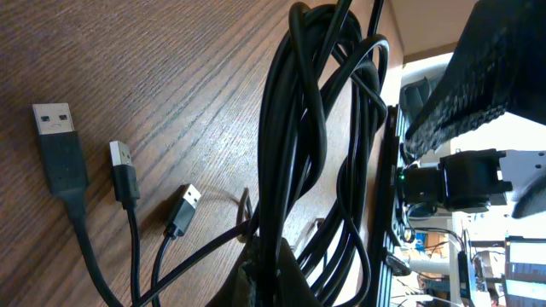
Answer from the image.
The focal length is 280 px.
- depth excess of the point at (482, 208) over the point at (98, 239): 25.7 cm
- sensor-to-point at (34, 234) distance: 11.2 cm
- Euclidean the point at (409, 32)–the point at (101, 193): 88.2 cm
- the point at (264, 25) distance from viewpoint: 25.8 cm
- farther one between the point at (409, 32) and the point at (101, 193): the point at (409, 32)
- measured depth of the point at (34, 55): 11.8 cm
